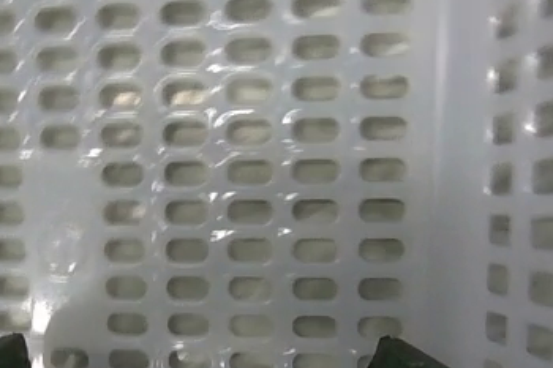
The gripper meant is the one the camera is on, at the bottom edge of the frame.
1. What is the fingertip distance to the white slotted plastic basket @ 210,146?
5.3 cm
